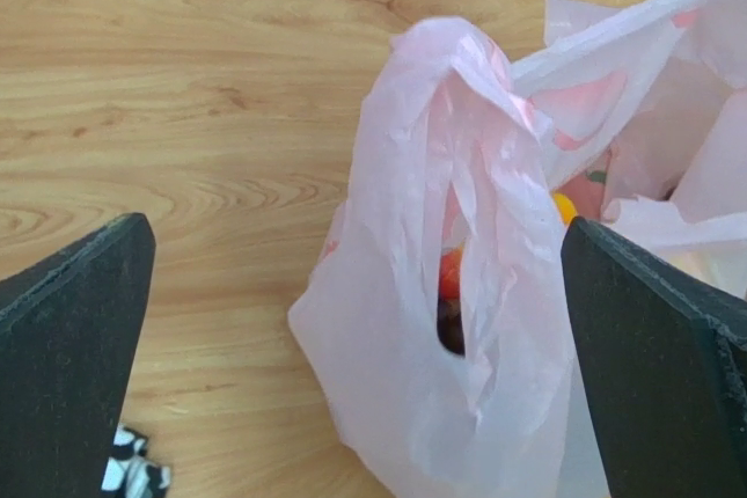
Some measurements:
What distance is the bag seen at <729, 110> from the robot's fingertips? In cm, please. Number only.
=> 37.1
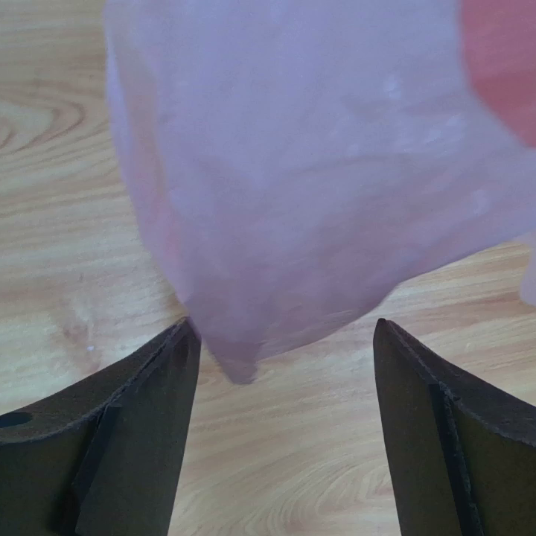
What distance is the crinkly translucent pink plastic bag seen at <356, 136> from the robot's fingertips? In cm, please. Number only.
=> 11.0
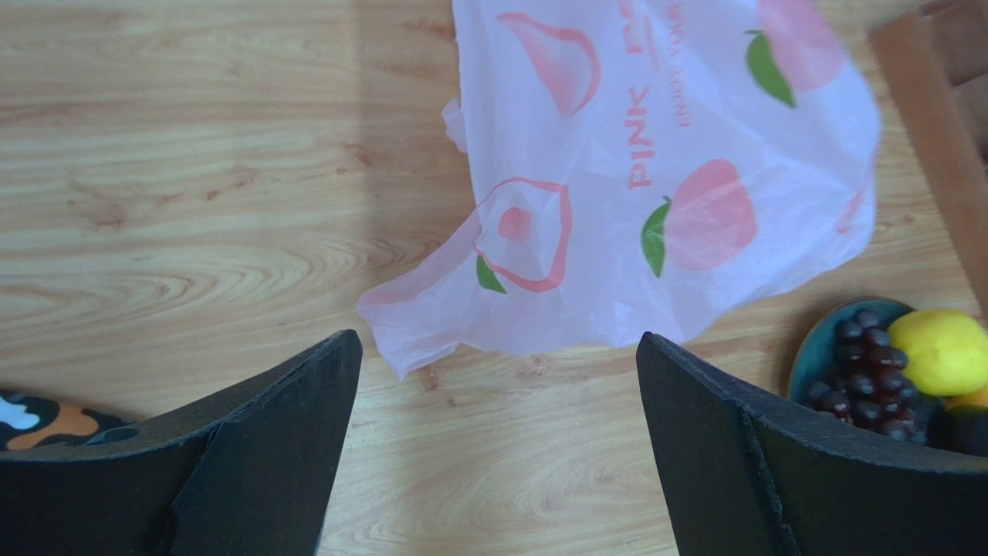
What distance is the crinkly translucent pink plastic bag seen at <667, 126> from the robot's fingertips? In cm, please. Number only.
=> 20.3
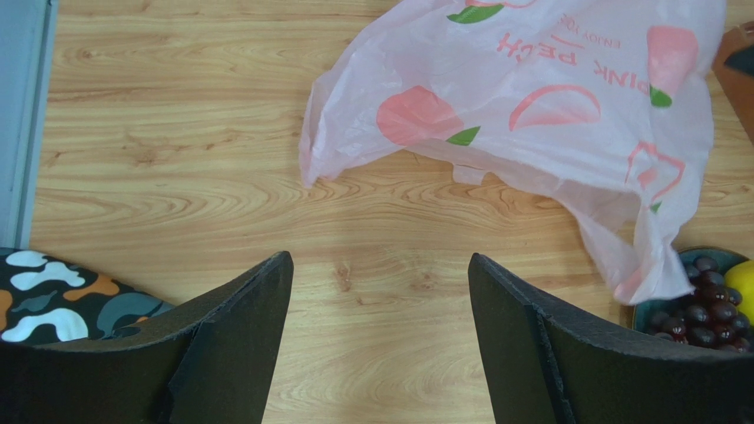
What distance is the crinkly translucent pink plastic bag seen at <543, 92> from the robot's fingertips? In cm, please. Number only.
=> 23.5
